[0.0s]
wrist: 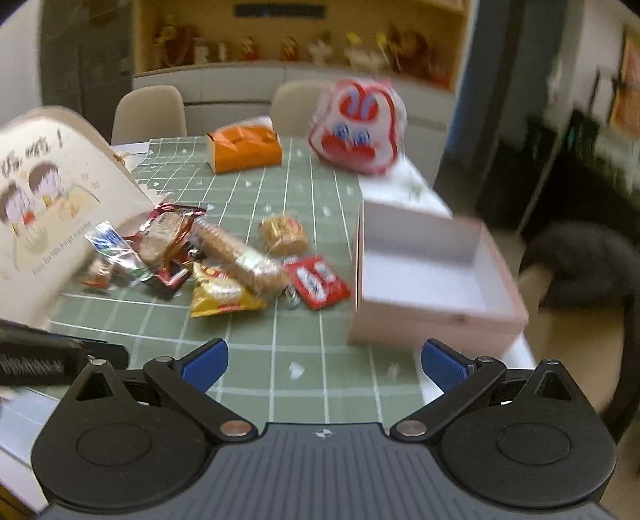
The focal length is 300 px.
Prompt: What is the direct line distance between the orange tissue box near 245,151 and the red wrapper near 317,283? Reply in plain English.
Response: About 36.6 cm.

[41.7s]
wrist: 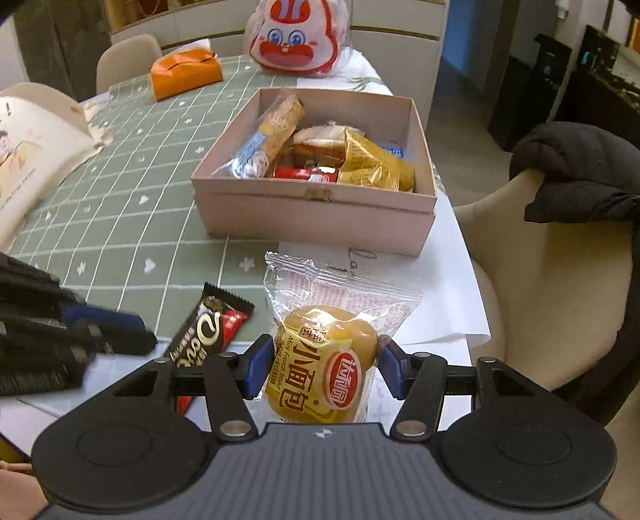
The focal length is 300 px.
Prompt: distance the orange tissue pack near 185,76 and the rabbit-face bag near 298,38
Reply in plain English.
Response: Around 24.1 cm, point to point.

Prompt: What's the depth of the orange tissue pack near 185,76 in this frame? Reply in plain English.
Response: Its depth is about 47.1 cm.

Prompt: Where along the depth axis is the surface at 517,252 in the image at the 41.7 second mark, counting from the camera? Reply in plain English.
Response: It's 53.5 cm away.

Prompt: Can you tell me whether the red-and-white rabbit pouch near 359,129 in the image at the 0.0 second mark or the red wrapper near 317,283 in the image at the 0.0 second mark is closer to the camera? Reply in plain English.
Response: That's the red wrapper.

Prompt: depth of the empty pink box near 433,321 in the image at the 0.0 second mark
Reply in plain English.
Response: Maybe 28.0 cm.

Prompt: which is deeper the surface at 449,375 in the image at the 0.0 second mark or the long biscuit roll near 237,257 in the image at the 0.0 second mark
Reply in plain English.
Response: The long biscuit roll near 237,257 in the image at the 0.0 second mark is the farther one.

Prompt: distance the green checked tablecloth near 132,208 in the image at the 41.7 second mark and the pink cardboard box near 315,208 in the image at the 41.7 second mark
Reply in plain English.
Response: ~23.1 cm

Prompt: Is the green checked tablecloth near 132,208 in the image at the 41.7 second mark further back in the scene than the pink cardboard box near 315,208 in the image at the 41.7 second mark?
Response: yep

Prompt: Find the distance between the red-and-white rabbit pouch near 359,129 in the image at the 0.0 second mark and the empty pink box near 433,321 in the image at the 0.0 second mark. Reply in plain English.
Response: Looks like 45.7 cm.

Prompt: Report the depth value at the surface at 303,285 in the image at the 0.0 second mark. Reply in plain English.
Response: 35.5 cm from the camera.

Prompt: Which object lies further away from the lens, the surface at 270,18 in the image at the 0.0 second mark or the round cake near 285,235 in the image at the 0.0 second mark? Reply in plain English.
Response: Looks like the surface at 270,18 in the image at the 0.0 second mark.

